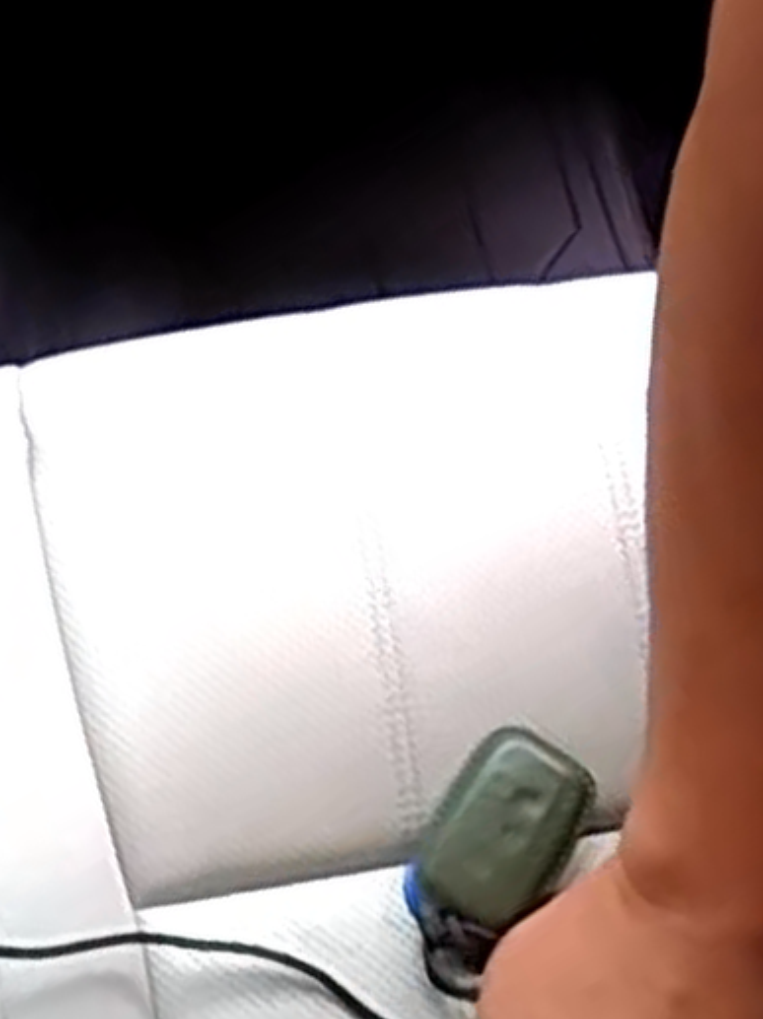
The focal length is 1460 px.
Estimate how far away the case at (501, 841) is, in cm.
53.5
